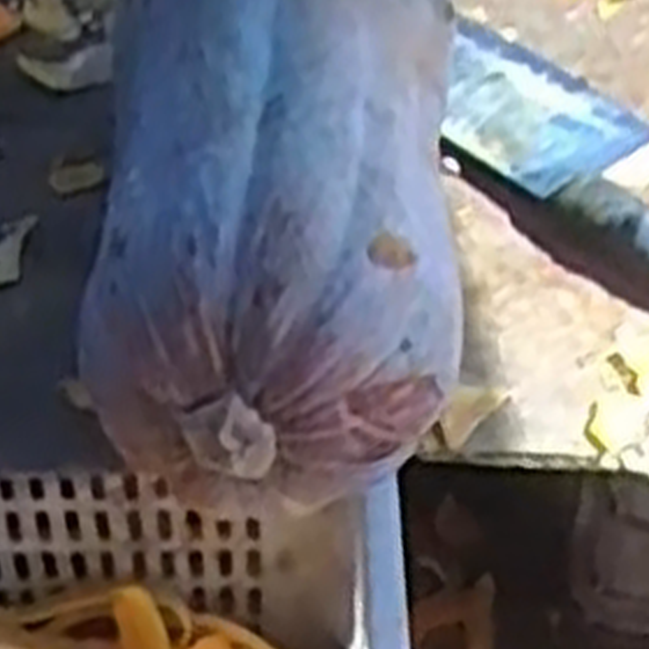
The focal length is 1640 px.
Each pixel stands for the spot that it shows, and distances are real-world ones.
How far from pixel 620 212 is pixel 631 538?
215 mm

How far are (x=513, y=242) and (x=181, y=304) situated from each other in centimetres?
25.7

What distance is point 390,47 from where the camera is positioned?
0.73 meters

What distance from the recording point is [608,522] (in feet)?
3.04

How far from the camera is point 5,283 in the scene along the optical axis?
31.64 inches

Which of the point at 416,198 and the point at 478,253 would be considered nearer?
the point at 416,198

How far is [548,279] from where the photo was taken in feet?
2.67

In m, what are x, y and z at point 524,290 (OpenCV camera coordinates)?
(0.098, -0.016, 0.809)

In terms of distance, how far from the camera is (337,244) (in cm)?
62.1

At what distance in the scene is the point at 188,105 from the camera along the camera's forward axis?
69.2 centimetres

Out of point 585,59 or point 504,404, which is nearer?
point 504,404

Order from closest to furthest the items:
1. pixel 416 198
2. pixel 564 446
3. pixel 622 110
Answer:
pixel 416 198 → pixel 564 446 → pixel 622 110

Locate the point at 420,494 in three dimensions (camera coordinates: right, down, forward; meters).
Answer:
(0.060, 0.107, 1.028)

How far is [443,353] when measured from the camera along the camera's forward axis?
65.5 cm

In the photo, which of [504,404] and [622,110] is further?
[622,110]

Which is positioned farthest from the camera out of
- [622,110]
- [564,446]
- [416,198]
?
[622,110]

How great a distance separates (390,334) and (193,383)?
0.08m

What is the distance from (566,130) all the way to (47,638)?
38.5 cm

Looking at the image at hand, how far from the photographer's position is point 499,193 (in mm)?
848

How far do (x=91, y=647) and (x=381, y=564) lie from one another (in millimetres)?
219

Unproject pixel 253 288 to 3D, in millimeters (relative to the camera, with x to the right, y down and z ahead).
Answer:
(-26, -13, 611)

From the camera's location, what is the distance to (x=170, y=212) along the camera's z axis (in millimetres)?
643

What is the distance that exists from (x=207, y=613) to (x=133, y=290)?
308 mm
